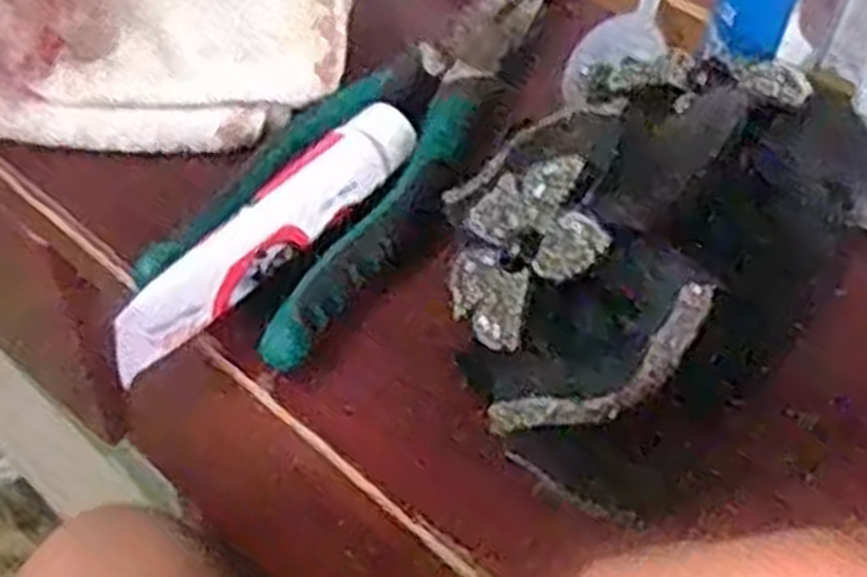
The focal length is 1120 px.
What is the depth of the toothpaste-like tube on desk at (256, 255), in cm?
34.8
